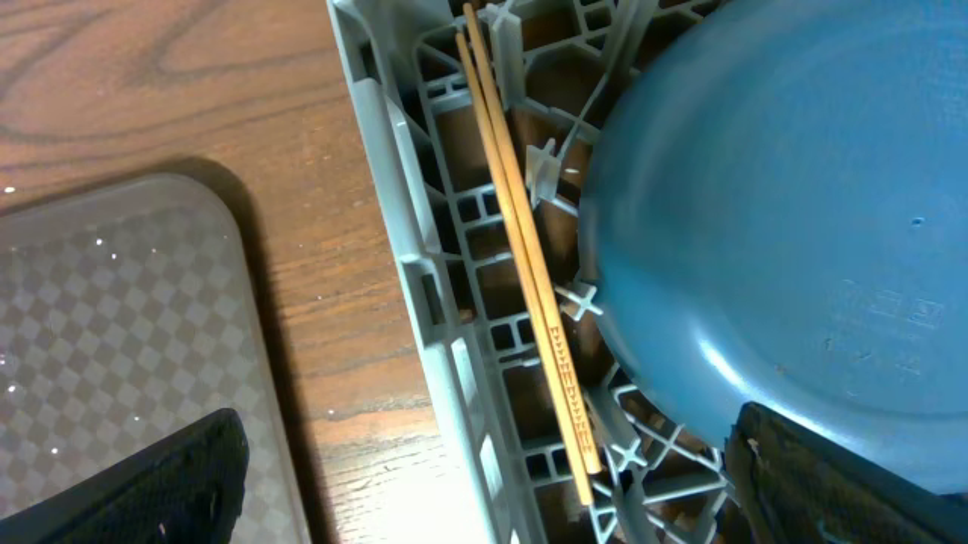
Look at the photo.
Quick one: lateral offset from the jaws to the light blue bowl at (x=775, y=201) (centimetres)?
9.4 cm to the right
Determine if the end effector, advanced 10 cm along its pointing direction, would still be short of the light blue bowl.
no
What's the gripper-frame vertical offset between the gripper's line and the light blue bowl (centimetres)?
2.6 cm up
